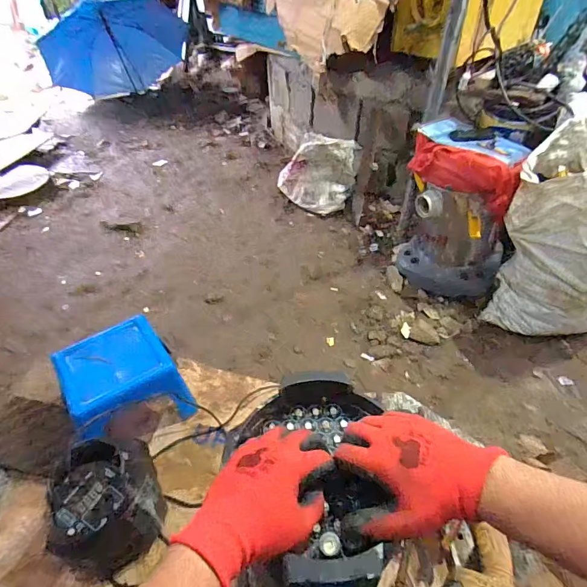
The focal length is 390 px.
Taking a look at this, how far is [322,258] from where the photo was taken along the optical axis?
5.150 ft

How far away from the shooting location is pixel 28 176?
6.196ft

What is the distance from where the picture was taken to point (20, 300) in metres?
1.366

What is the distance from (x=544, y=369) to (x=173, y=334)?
1151 mm

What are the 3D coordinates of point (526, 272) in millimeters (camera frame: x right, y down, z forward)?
(694, -62, 1169)

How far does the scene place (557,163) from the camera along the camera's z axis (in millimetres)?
1151

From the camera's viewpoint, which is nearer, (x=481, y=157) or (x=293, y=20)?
(x=481, y=157)

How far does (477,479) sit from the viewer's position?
14.23 inches

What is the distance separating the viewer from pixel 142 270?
4.801 feet

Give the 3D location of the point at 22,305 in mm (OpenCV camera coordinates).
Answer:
(-924, 42, 1341)

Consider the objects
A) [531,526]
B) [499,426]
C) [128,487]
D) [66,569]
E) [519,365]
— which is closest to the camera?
[531,526]

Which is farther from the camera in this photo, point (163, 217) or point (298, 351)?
point (163, 217)

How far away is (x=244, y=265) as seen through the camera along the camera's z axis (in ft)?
4.978

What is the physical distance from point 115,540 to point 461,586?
606 mm

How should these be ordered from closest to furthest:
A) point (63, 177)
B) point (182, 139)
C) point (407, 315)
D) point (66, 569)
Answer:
point (66, 569) < point (407, 315) < point (63, 177) < point (182, 139)

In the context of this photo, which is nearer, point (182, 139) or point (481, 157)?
point (481, 157)

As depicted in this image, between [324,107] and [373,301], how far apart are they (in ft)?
2.984

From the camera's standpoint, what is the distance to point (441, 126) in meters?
1.278

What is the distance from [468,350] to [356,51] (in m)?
1.152

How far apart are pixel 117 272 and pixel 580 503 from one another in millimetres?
1469

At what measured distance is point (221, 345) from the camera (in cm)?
125.6

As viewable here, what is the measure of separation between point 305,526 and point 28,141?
2.536 meters

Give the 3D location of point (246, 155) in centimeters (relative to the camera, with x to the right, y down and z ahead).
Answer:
(-24.9, -72.5, 206.5)
